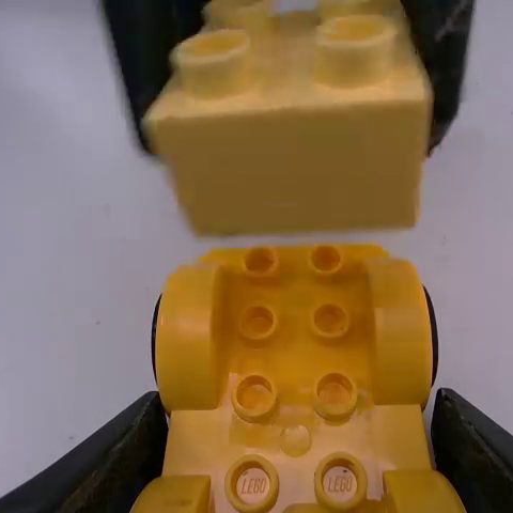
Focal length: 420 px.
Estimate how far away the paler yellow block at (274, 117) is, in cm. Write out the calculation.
Real size ~ 3.3 cm
Edges: (145, 117), (430, 117)
Apparent size = 430 - 145 = 285 px
Depth = focal length * real size / apparent size = 420 * 3.3 / 285 = 4.9 cm
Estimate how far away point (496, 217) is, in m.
0.141
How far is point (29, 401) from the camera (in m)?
0.108
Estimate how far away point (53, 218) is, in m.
0.144
